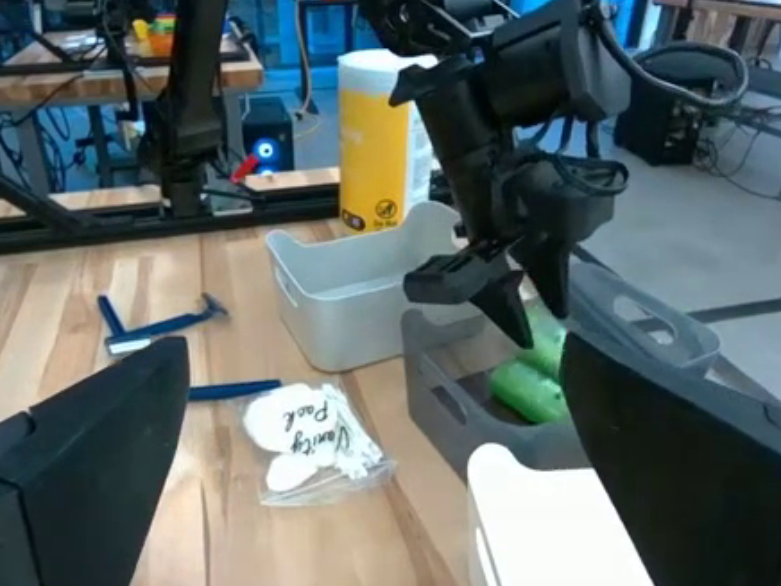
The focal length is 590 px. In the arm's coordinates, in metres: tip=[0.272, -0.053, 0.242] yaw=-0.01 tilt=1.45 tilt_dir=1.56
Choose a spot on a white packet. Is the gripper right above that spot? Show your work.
White packet: pixel (326, 465)
Where the gripper would land: below the picture
Gap right in the picture ~ -0.026 m
Gap up in the picture ~ 0.203 m
Picture right, in the arm's axes = (cos(yaw), sin(yaw)) = (cos(-0.01), sin(-0.01)) = (1.000, -0.010)
Picture up, in the arm's axes = (-sin(yaw), cos(yaw)) = (0.010, 1.000)
Move = gap right * picture right + gap up * picture up = -0.026 * (1.000, -0.010) + 0.203 * (0.010, 1.000) = (-0.024, 0.203) m
Goal = tip + move = (0.272, -0.053) + (-0.024, 0.203) = (0.248, 0.150) m
Length of the move = sqrt((-0.024)**2 + 0.203**2) = 0.204 m
Lined up (within 0.02 m)? 0.204 >= 0.02, so no
